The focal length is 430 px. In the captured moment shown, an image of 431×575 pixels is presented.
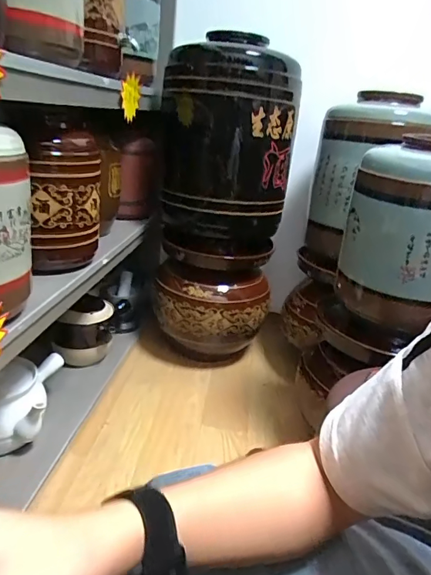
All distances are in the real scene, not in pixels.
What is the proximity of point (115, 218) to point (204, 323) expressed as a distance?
0.396 metres

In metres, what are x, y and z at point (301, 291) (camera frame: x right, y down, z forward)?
(0.251, 0.013, 1.245)

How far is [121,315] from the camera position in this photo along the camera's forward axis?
4.407ft

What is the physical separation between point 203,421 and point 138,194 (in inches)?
26.05

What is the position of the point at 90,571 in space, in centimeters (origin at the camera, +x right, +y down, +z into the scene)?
(-5.7, 13.0, 19.5)

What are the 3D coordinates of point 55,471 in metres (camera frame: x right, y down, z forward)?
(-0.332, 0.381, 0.885)

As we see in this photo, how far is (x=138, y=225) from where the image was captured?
1.343 meters

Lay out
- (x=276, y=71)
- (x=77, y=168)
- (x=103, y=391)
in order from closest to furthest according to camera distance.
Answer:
(x=77, y=168) < (x=276, y=71) < (x=103, y=391)

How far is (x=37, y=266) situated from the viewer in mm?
835

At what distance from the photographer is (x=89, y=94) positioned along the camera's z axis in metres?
0.774

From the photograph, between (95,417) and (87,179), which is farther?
(95,417)

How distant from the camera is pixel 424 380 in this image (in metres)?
0.265

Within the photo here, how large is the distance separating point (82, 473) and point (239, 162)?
861 millimetres

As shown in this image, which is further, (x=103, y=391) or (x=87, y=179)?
(x=103, y=391)

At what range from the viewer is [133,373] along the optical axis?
1.231 metres

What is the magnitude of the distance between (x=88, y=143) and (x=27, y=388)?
1.705 ft

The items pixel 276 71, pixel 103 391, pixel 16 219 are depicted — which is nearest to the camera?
pixel 16 219

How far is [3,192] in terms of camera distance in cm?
57.0

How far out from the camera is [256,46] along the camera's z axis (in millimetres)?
981

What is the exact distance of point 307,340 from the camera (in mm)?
1189

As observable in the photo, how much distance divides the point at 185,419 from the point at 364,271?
59.7 centimetres

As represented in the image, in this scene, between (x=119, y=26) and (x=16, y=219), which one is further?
(x=119, y=26)

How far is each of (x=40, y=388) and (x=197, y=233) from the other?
0.534m
